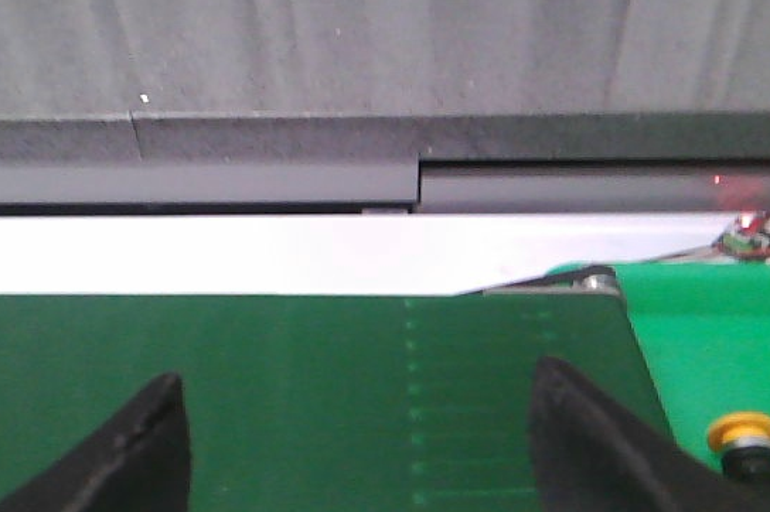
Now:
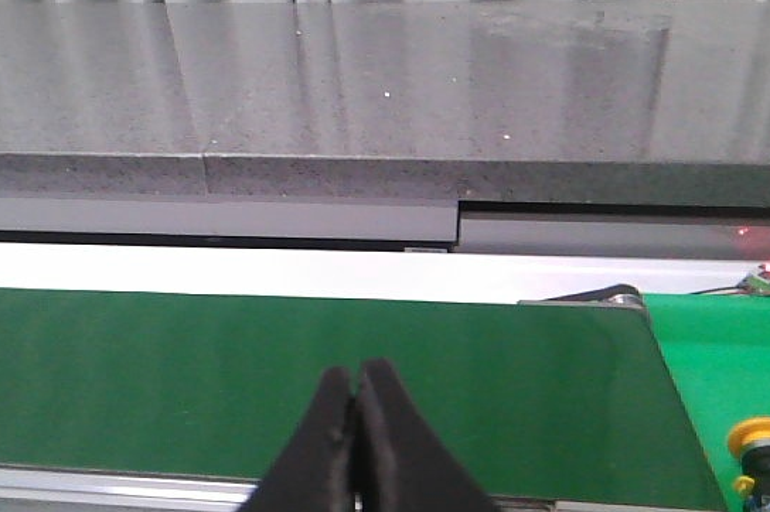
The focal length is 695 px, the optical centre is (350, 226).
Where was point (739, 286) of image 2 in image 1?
[715, 244]
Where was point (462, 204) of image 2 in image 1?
[422, 163]
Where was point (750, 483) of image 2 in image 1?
hidden
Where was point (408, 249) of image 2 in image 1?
[365, 211]
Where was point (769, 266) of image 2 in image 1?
[746, 221]
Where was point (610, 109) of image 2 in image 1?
[582, 46]
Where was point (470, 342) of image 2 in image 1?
[433, 344]
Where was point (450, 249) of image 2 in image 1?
[412, 209]
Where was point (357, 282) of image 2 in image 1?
[311, 251]
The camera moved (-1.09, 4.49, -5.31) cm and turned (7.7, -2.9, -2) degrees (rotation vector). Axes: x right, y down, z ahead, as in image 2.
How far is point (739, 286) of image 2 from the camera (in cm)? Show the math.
In image 1: (715, 244)
Lens distortion: small
Without the rotation = (715, 244) rotated by (-7.7, 2.9, 2) degrees = (764, 354)
Shift in y = 354 - 286 = 68 px
Pixels from centre = 354 - 226 = 128 px
Depth = (focal length * move down - pixels from centre * move ahead) / shift = (695 * 4.49 - 128 * (-5.31)) / 68 = (3120.55 - (-679.68)) / 68 = 3800.23 / 68 = 55.9 cm
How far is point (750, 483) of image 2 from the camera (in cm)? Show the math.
In image 1: hidden, so can't triangulate
Estimated depth ~ 36.8 cm
